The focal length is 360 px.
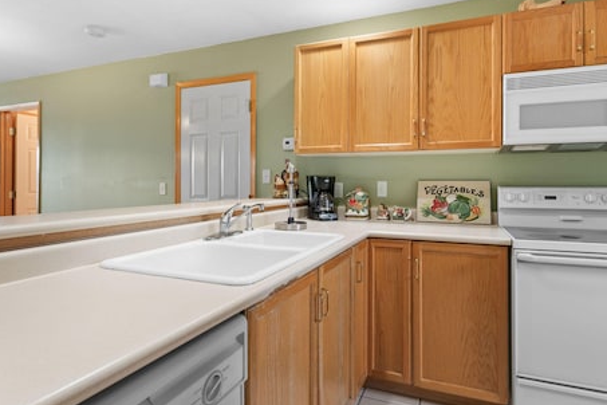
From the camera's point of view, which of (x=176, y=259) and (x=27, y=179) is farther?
(x=27, y=179)

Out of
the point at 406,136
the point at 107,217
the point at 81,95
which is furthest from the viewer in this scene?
the point at 81,95

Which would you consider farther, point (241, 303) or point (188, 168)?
point (188, 168)

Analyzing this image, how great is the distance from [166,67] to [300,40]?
1.42 m

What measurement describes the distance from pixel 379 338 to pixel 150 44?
304 centimetres

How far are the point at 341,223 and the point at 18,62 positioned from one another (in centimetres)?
375

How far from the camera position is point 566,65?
172 centimetres

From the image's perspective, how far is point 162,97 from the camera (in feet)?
11.3

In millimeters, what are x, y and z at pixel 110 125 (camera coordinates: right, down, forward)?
(-1964, -805, 3799)

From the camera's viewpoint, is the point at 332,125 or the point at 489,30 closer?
the point at 489,30

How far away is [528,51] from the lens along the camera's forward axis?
1.78 metres

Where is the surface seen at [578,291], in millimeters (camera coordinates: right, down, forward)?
(1213, 390, 1523)

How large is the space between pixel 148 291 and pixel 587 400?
1.86 metres

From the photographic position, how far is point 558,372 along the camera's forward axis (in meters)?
1.58

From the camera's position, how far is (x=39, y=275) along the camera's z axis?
1.06 m

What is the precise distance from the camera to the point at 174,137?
3.40 metres

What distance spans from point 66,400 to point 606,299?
189 cm

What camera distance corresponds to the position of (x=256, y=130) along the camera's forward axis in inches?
118

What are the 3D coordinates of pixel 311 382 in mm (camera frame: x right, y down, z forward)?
(34, 615, 1276)

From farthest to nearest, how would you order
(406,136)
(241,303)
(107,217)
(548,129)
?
1. (406,136)
2. (548,129)
3. (107,217)
4. (241,303)

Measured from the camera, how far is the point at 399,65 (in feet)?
6.93

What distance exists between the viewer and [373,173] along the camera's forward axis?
8.37ft

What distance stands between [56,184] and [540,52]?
4716 millimetres
